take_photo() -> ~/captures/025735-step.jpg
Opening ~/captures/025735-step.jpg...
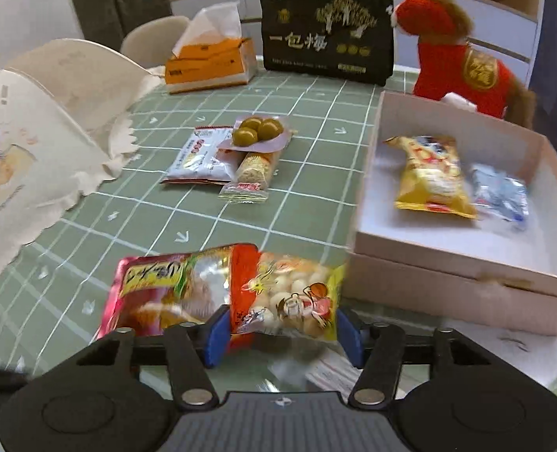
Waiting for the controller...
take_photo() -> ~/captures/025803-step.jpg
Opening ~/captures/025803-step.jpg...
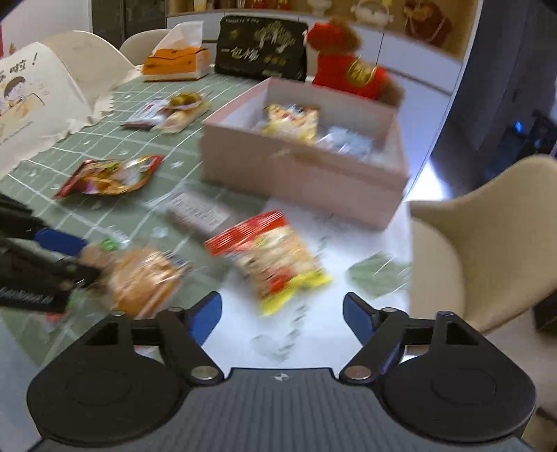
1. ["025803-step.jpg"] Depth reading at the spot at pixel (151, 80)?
0.500 metres
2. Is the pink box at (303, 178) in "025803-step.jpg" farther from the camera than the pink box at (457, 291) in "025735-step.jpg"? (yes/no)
Yes
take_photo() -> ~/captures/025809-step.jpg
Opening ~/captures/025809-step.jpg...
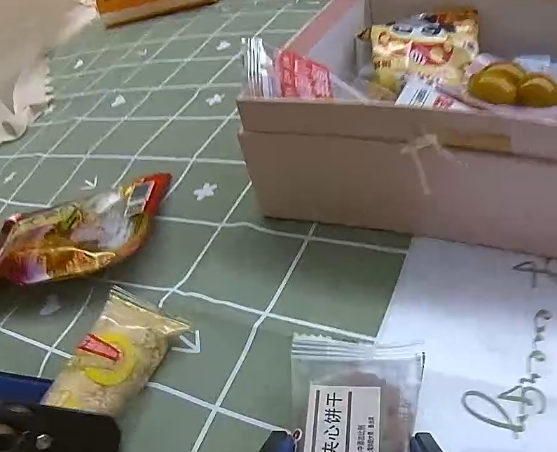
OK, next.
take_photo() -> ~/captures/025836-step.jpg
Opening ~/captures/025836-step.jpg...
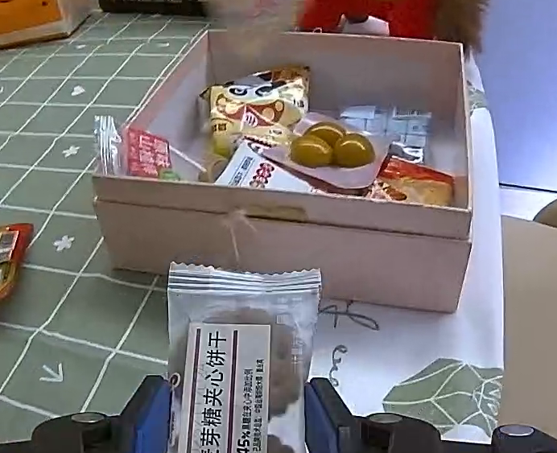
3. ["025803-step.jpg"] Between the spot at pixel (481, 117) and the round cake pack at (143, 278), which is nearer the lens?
The round cake pack at (143, 278)
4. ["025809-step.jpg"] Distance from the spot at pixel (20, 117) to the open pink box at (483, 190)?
0.425 metres
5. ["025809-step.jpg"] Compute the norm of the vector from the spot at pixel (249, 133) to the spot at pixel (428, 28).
0.161 metres
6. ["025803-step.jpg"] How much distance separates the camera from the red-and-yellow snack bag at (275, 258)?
0.183 metres
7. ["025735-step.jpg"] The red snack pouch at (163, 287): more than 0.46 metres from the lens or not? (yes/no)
No
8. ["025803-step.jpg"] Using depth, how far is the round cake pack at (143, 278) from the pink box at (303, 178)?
0.156 metres
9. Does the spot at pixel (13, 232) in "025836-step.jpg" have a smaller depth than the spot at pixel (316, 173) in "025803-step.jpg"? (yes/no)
No
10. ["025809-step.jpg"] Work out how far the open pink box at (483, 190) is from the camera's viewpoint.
0.199 metres
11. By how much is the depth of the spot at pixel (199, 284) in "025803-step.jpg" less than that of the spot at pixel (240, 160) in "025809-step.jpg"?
0.122 metres
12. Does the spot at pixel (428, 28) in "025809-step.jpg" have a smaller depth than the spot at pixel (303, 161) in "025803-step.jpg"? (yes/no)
No
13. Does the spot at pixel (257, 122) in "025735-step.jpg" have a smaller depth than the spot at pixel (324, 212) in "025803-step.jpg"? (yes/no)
No
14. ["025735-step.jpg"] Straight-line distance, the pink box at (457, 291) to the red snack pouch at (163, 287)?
0.195 metres
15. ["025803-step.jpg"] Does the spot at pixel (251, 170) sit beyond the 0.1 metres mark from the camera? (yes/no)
Yes
